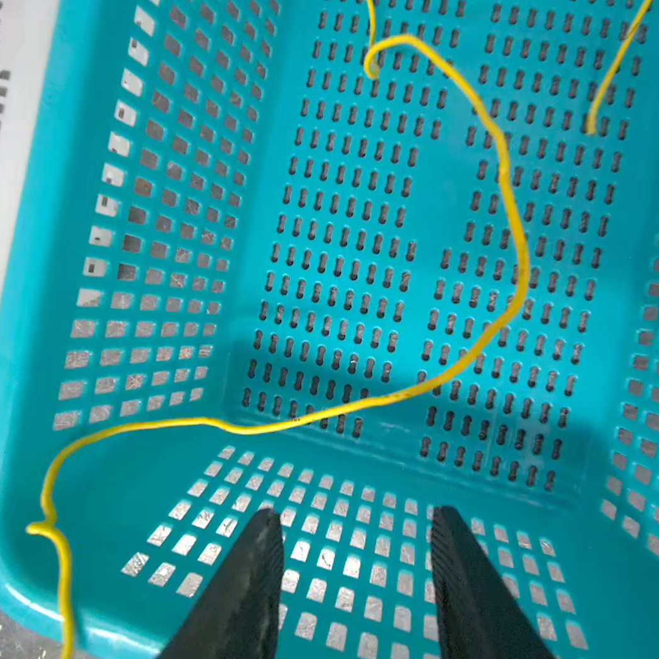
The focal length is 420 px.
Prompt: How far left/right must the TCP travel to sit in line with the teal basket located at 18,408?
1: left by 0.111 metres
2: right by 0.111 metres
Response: 1

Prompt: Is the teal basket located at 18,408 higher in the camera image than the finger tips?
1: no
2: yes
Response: 2

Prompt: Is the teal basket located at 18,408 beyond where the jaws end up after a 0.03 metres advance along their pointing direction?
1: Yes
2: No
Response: 1

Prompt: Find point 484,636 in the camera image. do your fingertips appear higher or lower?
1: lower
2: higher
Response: 2

